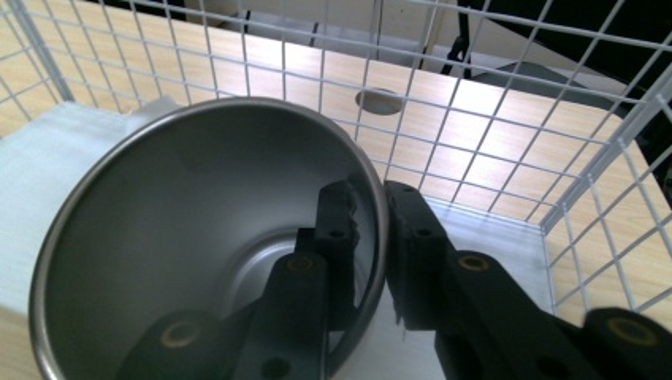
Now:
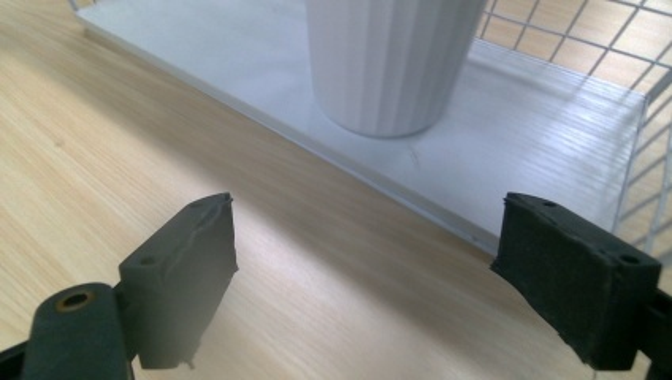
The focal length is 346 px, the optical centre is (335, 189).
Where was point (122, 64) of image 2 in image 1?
out of view
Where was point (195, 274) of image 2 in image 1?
on the gripper
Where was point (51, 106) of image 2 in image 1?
out of view
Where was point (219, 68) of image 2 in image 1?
hidden
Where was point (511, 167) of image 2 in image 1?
hidden
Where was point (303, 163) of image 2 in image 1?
out of view
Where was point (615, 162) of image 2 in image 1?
hidden
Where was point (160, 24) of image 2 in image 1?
out of view
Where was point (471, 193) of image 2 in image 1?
out of view
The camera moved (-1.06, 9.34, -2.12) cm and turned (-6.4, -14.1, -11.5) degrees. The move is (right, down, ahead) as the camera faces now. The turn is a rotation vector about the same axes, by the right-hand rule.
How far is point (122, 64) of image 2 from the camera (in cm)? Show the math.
Match in image 1: out of view, so can't triangulate
Depth ≈ 26.1 cm
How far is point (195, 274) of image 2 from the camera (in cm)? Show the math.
Match in image 1: it moves with the camera, so can't triangulate
Depth ≈ 7.6 cm
